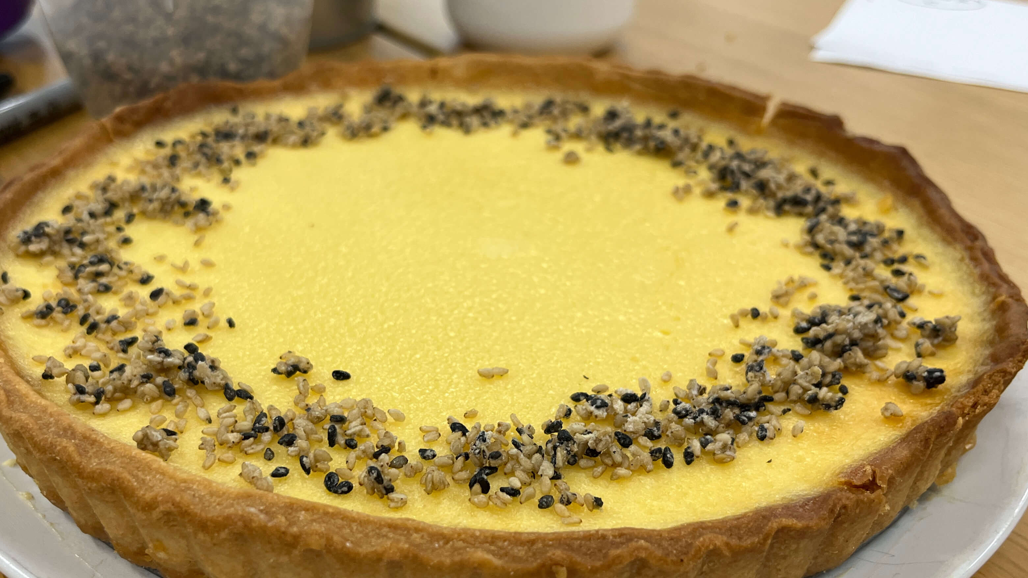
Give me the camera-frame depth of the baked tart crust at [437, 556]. Approx. 21.6 centimeters.
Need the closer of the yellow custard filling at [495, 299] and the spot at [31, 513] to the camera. The spot at [31, 513].
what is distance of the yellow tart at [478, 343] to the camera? Approx. 27.6 centimeters.
